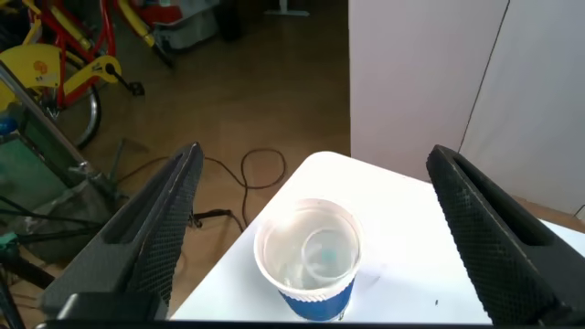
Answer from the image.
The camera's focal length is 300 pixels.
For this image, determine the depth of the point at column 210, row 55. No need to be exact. 9 ft from the camera.
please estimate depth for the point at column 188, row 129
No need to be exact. Maybe 6 ft.
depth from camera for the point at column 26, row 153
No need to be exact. It's 4 ft away.
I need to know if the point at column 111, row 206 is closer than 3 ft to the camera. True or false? false
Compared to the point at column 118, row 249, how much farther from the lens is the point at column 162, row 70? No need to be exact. By about 8 ft.
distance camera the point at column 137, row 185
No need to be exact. 5 ft or so.
